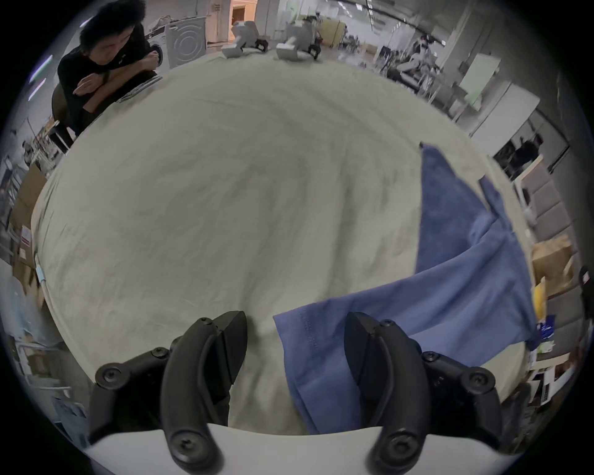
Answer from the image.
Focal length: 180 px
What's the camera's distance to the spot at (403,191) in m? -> 0.168 m.
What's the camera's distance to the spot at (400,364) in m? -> 0.050 m.
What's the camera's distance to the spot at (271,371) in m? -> 0.093 m.
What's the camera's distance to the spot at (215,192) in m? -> 0.134 m.
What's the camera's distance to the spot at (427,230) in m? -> 0.155 m.
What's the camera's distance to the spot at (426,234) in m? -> 0.153 m.
